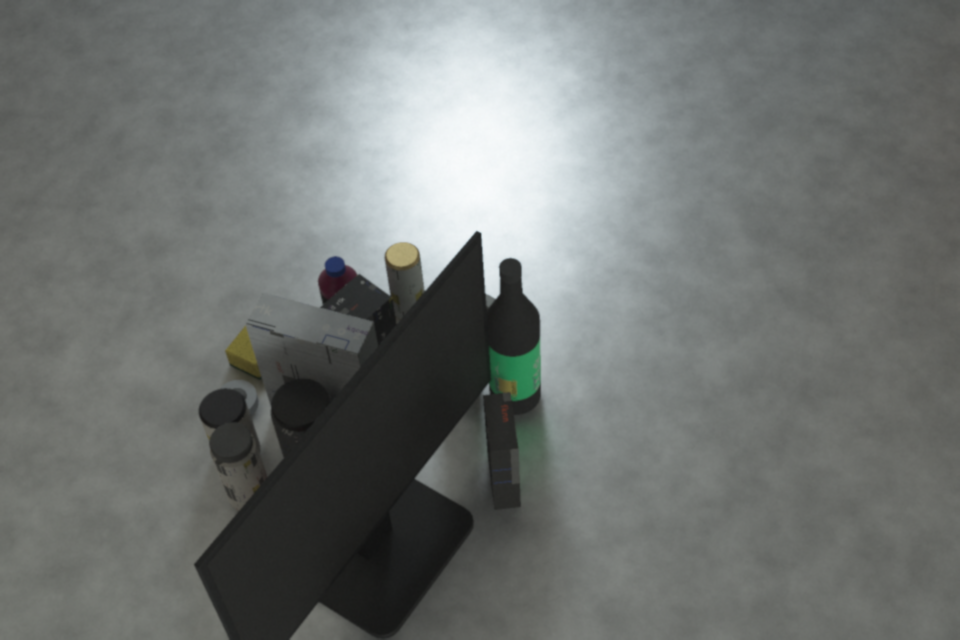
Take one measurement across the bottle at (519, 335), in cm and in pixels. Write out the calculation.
Real span ≈ 7.0 cm
Edge pixels: (489, 337), (540, 335)
Span in the image = sqrt((540 - 489)^2 + (337 - 335)^2) = 51 px
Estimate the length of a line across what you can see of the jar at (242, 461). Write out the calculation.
Real span ≈ 5.9 cm
Edge pixels: (217, 472), (259, 455)
Span in the image = sqrt((259 - 217)^2 + (472 - 455)^2) = 45 px
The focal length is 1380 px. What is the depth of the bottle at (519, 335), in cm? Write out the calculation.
Distance = focal length * real span / span in the image = 1380 * 7.0 / 51 = 189.4 cm
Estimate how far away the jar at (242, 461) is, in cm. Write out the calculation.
Distance = focal length * real span / span in the image = 1380 * 5.9 / 45 = 180.9 cm
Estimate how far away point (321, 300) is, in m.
2.141
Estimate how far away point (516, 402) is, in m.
1.976
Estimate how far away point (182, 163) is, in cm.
232.3
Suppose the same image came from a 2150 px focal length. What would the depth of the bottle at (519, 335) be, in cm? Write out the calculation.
Distance = focal length * real span / span in the image = 2150 * 7.0 / 51 = 295.1 cm
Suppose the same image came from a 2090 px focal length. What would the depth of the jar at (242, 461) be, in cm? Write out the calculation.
Distance = focal length * real span / span in the image = 2090 * 5.9 / 45 = 274.0 cm
